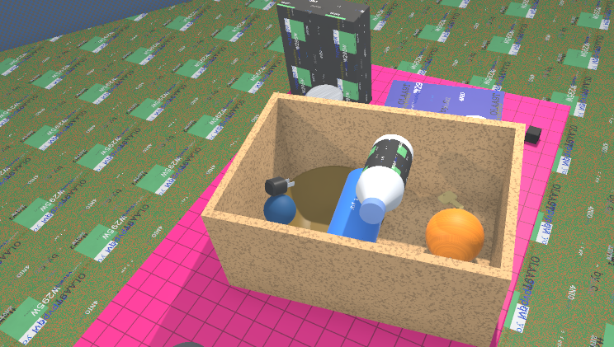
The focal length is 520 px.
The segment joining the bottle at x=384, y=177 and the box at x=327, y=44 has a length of 39.6 centimeters.
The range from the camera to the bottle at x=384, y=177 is 63.1 centimeters.
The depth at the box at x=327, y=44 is 94.1 centimeters.
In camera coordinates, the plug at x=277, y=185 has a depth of 75.1 centimeters.
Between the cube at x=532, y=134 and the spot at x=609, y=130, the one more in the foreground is the cube at x=532, y=134.
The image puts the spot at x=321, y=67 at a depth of 98.8 centimeters.
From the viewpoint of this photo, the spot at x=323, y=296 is 71.5 centimeters away.
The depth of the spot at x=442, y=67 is 260.5 centimeters.
